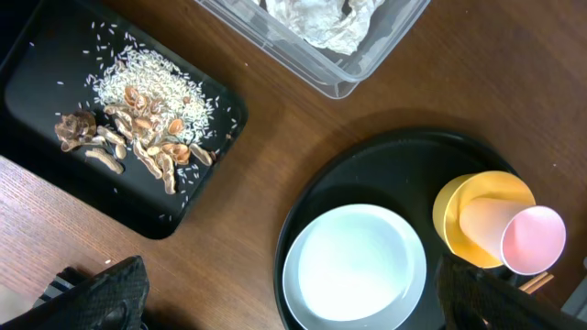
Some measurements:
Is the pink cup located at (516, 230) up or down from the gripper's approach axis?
Down

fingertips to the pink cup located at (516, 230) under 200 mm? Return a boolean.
False

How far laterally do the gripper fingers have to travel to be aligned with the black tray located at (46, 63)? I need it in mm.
Left 277 mm

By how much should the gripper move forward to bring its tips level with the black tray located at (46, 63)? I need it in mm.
273 mm

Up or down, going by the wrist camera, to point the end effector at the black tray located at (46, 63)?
Up

